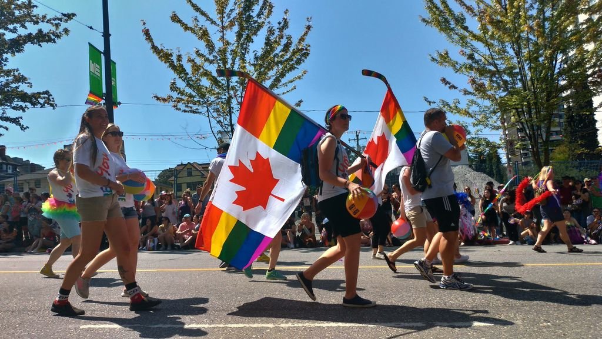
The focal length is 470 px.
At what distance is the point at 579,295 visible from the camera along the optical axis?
4.52 meters

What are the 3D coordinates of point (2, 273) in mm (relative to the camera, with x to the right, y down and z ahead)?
(-4699, 1644, 7371)

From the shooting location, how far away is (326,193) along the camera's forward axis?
14.1 ft

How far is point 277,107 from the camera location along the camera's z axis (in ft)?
16.0

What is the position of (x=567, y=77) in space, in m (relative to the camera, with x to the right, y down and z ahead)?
(8.44, -2.91, 14.82)

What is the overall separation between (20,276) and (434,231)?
20.2ft

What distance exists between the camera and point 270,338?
3416 millimetres

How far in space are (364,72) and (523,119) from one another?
11808mm

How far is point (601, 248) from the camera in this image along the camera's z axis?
30.1 ft

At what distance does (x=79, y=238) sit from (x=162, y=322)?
3.24 m

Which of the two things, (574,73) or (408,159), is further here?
(574,73)

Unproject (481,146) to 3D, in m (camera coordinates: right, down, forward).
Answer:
(6.76, -0.87, 17.50)

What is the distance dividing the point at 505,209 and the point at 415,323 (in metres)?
10.3

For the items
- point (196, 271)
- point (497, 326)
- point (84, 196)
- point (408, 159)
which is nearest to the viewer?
point (497, 326)

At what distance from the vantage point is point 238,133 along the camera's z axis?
4926 millimetres

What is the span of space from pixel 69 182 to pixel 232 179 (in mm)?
2055

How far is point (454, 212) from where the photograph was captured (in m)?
4.85

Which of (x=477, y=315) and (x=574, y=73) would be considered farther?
(x=574, y=73)

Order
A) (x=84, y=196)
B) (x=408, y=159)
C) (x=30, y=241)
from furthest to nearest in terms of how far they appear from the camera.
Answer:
1. (x=30, y=241)
2. (x=408, y=159)
3. (x=84, y=196)

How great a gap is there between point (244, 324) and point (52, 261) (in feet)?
14.1

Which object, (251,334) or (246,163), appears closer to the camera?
(251,334)

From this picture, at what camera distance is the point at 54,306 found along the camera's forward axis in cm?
427

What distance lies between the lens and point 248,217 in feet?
15.6
